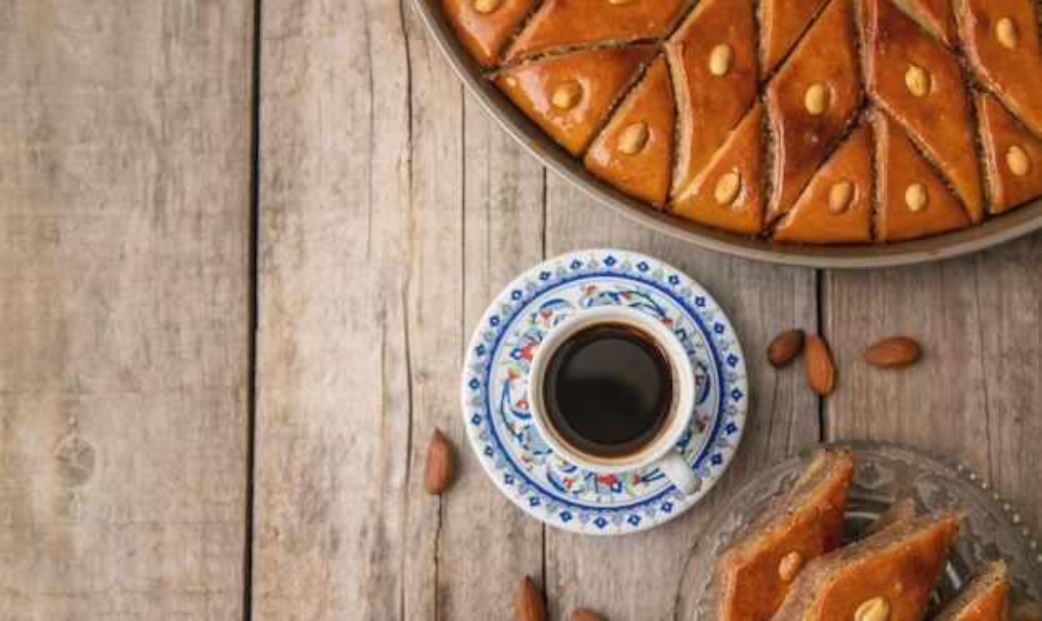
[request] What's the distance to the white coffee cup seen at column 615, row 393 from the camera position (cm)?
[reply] 66.3 centimetres
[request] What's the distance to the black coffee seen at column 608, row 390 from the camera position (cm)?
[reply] 66.3 centimetres
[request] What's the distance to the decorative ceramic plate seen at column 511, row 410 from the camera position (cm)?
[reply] 67.5 centimetres
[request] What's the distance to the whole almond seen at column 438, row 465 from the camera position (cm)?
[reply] 68.3 centimetres
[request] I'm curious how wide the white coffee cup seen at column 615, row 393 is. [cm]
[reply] 6.3 centimetres
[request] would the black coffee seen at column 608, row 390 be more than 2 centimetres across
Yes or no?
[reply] Yes
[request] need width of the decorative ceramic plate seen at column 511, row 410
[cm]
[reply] 11.0 centimetres
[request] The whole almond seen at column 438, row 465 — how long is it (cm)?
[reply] 2.5 centimetres
